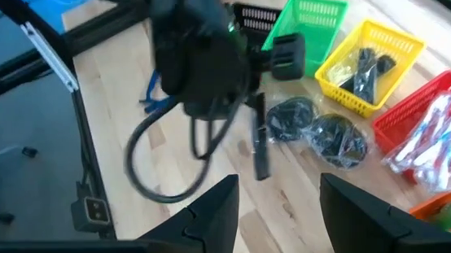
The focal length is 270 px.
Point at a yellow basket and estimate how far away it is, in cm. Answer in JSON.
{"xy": [393, 43], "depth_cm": 44.9}
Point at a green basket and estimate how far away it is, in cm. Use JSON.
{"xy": [312, 15], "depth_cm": 52.6}
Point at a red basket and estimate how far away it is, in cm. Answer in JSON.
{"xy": [393, 125], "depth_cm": 41.9}
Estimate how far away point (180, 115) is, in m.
0.506
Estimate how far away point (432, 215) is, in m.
0.338
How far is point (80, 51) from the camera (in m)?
0.641
